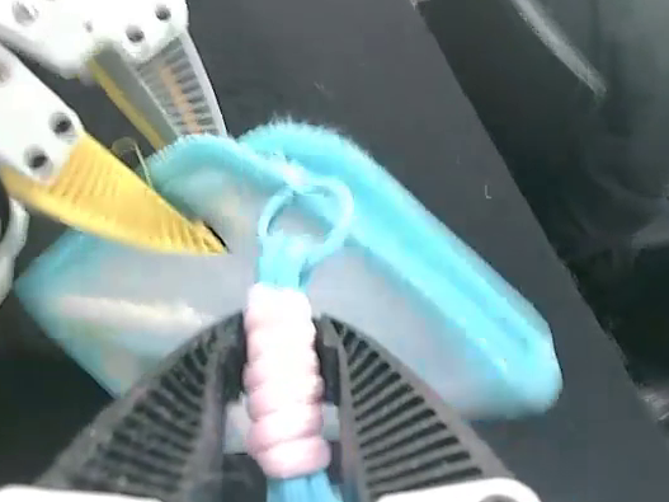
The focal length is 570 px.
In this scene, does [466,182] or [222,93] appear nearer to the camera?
[222,93]

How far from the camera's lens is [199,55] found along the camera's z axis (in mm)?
451

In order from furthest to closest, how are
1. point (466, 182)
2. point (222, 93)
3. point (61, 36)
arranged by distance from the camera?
1. point (466, 182)
2. point (222, 93)
3. point (61, 36)

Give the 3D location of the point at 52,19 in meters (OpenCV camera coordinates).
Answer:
(-0.067, -0.055, 0.133)

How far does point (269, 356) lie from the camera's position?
122 mm

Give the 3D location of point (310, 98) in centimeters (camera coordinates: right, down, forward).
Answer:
(-2.1, -13.1, 49.1)

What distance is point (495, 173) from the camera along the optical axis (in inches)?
22.47

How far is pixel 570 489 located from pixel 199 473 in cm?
42.1

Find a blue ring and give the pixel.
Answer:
(305, 219)

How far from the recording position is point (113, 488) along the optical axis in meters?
0.079

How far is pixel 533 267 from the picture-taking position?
532 millimetres

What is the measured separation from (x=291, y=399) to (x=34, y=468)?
0.222 meters

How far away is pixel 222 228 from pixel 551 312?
0.398 meters

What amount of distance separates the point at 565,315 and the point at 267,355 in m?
0.457

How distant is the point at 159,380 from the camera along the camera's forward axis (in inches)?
4.02

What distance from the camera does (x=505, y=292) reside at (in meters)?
0.498

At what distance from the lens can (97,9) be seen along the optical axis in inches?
5.57

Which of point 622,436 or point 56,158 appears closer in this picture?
point 56,158
